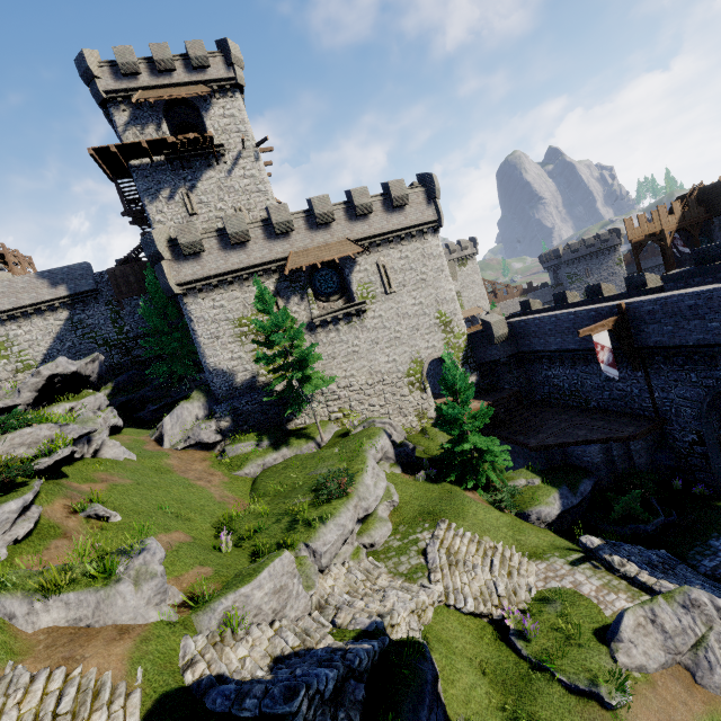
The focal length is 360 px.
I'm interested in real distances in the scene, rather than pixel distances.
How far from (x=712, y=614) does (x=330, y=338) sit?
21899 millimetres

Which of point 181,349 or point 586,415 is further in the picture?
point 181,349

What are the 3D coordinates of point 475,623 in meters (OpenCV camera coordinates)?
(3.81, 8.68, 11.90)

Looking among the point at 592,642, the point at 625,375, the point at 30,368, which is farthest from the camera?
the point at 30,368

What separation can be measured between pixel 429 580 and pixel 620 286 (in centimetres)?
7318

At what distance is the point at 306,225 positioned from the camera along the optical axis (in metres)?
25.3

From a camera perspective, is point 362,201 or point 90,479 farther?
point 362,201

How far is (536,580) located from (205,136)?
3421 centimetres

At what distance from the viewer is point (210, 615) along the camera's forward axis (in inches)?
358

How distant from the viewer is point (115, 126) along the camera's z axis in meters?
27.2

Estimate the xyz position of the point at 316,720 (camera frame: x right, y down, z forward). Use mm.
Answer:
(-777, 6283, 6293)

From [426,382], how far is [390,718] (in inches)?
871

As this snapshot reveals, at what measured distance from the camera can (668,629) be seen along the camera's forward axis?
34.1 ft

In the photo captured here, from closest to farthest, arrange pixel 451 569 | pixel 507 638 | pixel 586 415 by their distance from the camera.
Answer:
1. pixel 507 638
2. pixel 451 569
3. pixel 586 415

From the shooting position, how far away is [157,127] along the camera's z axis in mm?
27875

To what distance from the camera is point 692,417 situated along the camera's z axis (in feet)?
62.9

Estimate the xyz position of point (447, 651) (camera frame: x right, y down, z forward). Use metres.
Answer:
(2.58, 8.61, 10.66)

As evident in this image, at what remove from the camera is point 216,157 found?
28.7 m

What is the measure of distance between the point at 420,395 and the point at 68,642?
76.3 ft

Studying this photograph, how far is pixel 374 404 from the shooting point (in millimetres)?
26375

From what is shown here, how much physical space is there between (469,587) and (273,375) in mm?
17127

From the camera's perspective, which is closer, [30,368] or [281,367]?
[281,367]

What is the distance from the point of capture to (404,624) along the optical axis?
10641 mm
